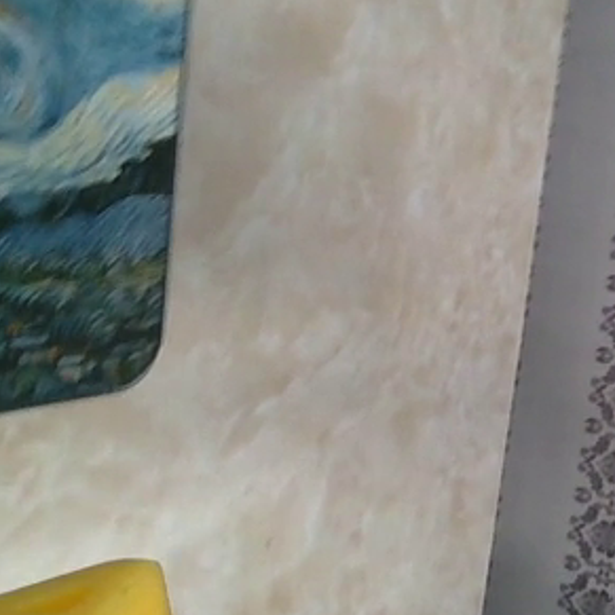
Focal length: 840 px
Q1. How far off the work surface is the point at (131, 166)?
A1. 2.9 inches

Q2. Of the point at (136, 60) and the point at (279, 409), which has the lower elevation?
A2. The point at (279, 409)

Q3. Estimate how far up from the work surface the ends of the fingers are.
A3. 7.7 inches

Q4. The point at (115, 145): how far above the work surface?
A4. 3.0 inches

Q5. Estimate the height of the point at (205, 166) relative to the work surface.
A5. 0.0 inches

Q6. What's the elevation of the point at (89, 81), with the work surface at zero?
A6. 3.0 inches

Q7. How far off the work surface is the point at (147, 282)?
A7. 3.0 inches

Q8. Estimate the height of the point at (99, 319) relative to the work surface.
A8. 2.9 inches

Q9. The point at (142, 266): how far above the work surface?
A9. 3.0 inches

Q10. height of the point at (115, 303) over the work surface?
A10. 2.9 inches

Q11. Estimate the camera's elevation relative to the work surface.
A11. 9.2 inches

